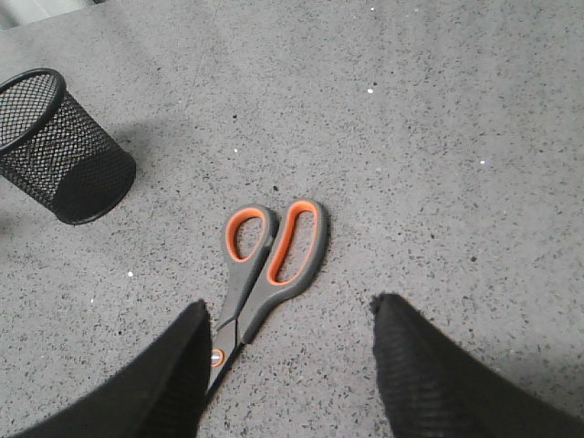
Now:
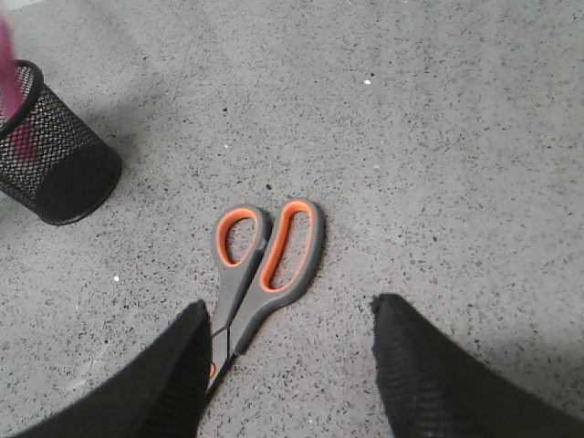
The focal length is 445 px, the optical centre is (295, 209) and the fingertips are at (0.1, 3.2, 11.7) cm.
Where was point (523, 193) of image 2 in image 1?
[516, 194]
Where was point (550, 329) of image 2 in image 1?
[540, 319]
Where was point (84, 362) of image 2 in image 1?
[99, 352]
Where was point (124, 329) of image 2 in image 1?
[137, 321]
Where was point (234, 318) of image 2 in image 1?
[242, 309]
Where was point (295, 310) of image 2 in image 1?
[299, 303]
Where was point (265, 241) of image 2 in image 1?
[271, 238]
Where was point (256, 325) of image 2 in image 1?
[262, 316]
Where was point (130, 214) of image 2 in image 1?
[143, 214]
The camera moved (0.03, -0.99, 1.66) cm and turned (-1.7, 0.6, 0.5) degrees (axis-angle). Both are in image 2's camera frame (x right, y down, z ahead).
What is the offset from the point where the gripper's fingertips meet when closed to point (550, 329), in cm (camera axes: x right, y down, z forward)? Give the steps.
Match in image 1: (540, 319)
Lens distortion: small
Without the rotation = (540, 319) rotated by (1.7, -0.6, -0.5) degrees = (533, 302)
Disparity in y = 302 - 329 = -27 px
Pixels from centre = 302 - 209 = 93 px
Depth = (focal length * move down - pixels from centre * move ahead) / disparity = (445 * (-0.99) - 93 * 1.66) / (-27) = (-440.55 - 154.38) / (-27) = -594.93 / (-27) = 22.0 cm
Right of the camera ≈ 12.4 cm
Down from the camera ≈ 5.9 cm
Offset = (right, down, depth) - fingertips = (12.4, 5.9, 22.0) - (0.1, 3.2, 11.7) = (12.3, 2.7, 10.3) cm
Would closing now pinch that exact spot? no
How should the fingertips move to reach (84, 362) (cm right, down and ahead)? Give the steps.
Match in image 1: (99, 352)
Lens distortion: small
Without the rotation = (99, 352) rotated by (1.7, -0.6, -0.5) degrees = (96, 340)
Disparity in y = 340 - 362 = -22 px
Pixels from centre = 340 - 209 = 131 px
Depth = (focal length * move down - pixels from centre * move ahead) / disparity = (445 * (-0.99) - 131 * 1.66) / (-22) = (-440.55 - 217.46) / (-22) = -658.01 / (-22) = 29.9 cm
Right of the camera ≈ -14.0 cm
Down from the camera ≈ 10.2 cm
Offset = (right, down, depth) - fingertips = (-14.0, 10.2, 29.9) - (0.1, 3.2, 11.7) = (-14.1, 7.0, 18.2) cm
Would closing now pinch that exact spot? no
